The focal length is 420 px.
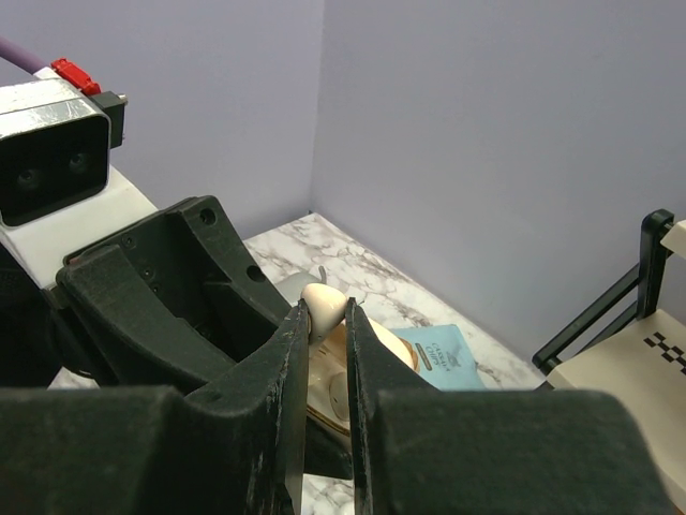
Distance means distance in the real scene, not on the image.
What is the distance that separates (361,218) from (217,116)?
1.235 feet

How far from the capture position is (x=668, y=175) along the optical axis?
0.53 meters

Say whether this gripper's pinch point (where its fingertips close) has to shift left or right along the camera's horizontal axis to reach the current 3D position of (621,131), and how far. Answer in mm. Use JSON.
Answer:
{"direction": "right", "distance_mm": 371}

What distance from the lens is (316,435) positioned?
0.15 m

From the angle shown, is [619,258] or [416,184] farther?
[416,184]

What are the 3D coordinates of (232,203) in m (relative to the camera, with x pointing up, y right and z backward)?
(0.121, -0.245, -0.906)

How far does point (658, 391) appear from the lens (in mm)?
470

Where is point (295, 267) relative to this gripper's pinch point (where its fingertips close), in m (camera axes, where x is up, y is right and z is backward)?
(0.003, -0.101, -0.741)

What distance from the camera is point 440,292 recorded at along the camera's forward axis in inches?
34.62

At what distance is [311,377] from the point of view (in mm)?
154

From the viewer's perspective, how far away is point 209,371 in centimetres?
15.2

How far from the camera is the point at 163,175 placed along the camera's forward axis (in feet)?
2.49

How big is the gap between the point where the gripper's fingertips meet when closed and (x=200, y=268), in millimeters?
73

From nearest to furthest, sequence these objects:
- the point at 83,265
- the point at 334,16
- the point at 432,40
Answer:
the point at 83,265 < the point at 432,40 < the point at 334,16

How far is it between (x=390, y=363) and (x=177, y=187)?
78.6 cm

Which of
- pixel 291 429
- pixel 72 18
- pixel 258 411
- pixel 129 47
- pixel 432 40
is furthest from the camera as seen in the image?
pixel 432 40

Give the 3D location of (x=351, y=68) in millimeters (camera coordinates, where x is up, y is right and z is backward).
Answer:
(380, 10, -831)

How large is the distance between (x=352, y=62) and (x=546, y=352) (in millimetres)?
637

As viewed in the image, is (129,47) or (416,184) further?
(416,184)

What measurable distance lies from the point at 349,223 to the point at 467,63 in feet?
1.47

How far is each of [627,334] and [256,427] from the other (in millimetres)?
612

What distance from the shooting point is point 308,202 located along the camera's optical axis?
1085mm

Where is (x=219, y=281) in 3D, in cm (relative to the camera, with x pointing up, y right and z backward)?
(-1.0, -5.6, -18.5)

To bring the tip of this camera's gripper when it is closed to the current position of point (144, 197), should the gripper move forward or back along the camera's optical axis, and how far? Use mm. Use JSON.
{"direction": "forward", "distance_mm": 43}

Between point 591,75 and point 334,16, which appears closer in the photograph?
point 591,75

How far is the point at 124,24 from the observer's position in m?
0.59

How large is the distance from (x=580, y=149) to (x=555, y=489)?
26.40 inches
